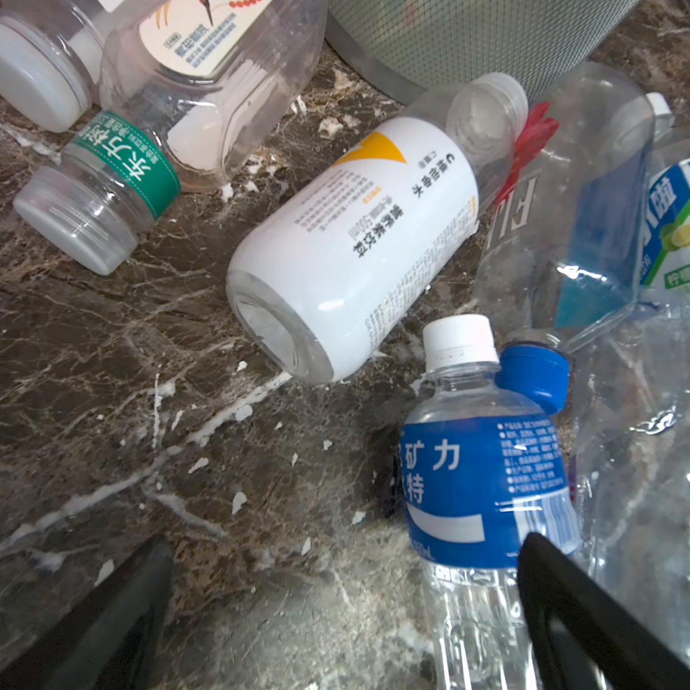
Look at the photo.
Give the lateral move that would center the gripper on the white-capped blue bottle at (485,482).
5.1 cm to the right.
Please estimate how far the blue cap lies ahead of the gripper tips along its pointing axis.
8.2 cm.
gripper axis vs the blue cap: inside 4 cm?
No.
I need the approach-axis distance from the fingertips to the white-capped blue bottle at (485,482).
3.7 cm.
